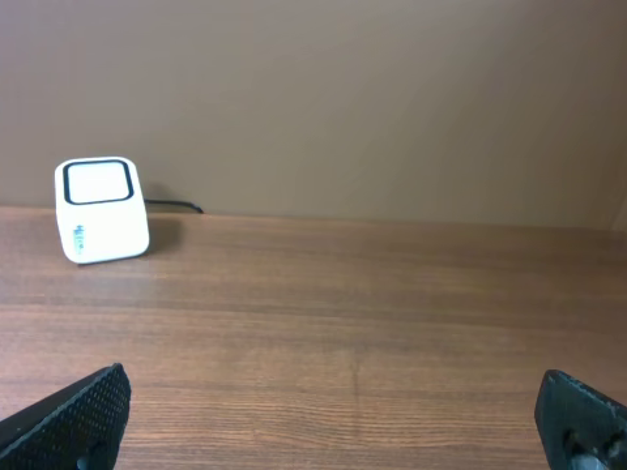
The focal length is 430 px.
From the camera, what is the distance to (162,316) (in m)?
0.409

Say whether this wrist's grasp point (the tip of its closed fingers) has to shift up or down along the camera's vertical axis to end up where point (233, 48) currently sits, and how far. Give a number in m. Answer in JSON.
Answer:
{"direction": "up", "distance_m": 0.270}

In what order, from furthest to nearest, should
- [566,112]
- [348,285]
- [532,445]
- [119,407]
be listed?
[566,112], [348,285], [532,445], [119,407]

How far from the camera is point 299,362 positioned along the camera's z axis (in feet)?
1.185

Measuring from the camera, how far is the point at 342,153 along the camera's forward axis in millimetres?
600

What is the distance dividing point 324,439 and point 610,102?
59.8 centimetres

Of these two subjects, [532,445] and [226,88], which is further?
[226,88]

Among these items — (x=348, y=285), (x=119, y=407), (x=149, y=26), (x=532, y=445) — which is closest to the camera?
(x=119, y=407)

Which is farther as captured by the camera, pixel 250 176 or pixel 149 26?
pixel 250 176

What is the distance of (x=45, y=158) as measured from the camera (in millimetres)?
596

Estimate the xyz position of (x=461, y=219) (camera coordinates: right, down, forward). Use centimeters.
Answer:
(23.1, -2.3, 65.0)

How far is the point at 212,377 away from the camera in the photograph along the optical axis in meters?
0.342

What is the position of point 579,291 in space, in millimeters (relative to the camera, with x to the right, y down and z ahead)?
(317, 68, 488)

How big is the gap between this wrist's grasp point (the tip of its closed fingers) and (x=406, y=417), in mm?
251

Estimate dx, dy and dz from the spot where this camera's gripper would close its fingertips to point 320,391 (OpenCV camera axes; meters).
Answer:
(0.002, 0.088, 0.239)

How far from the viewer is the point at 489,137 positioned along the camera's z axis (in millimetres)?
593

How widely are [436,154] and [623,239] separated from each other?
1.072 ft

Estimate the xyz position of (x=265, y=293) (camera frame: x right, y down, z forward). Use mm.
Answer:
(-50, 62, 453)

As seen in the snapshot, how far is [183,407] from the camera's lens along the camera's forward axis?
1.032 feet

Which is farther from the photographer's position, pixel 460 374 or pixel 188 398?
pixel 460 374

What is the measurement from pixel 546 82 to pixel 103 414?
0.646 m

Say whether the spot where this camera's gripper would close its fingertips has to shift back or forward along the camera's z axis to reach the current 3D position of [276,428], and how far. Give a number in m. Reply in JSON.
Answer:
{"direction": "forward", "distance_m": 0.206}

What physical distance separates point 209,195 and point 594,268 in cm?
53.9

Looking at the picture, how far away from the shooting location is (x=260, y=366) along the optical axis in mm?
356

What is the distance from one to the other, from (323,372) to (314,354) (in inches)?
0.95

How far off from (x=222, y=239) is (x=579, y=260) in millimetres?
480

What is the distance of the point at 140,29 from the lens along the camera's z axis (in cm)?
52.7
